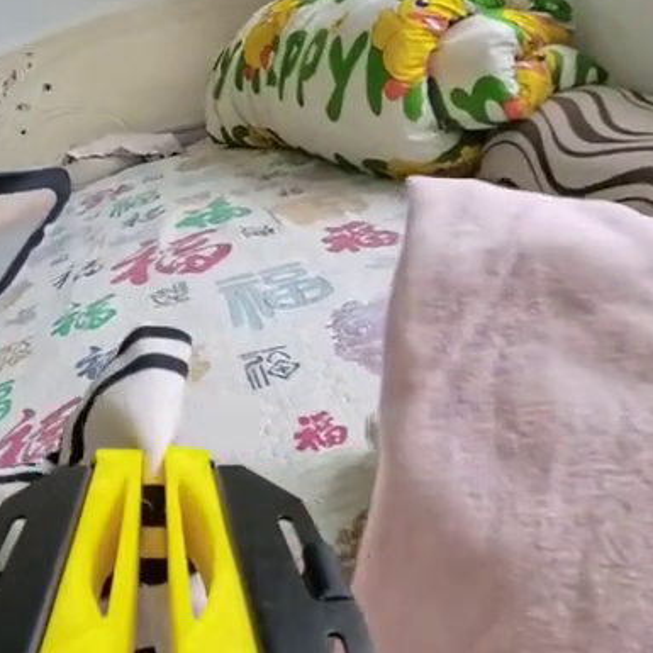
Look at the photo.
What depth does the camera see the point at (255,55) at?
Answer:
130.0 cm
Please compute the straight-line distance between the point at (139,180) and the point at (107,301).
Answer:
88.2 cm
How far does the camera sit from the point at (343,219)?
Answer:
88.5 cm
